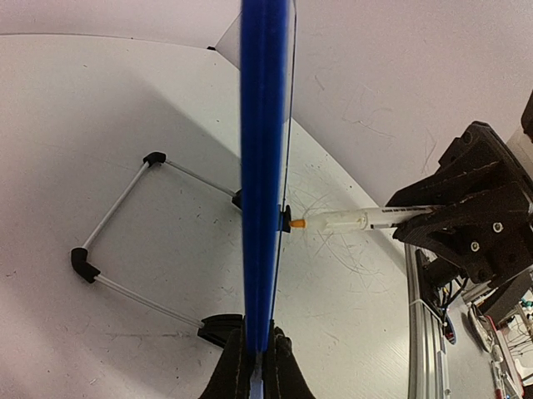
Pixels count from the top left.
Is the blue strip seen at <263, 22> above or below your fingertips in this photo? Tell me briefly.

In the photo, the blue strip seen at <263, 22> is above the fingertips.

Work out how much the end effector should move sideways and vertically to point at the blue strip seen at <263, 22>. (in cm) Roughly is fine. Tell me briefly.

The offset is 0 cm right and 9 cm up.

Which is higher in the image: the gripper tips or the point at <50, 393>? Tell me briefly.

The gripper tips are higher in the image.

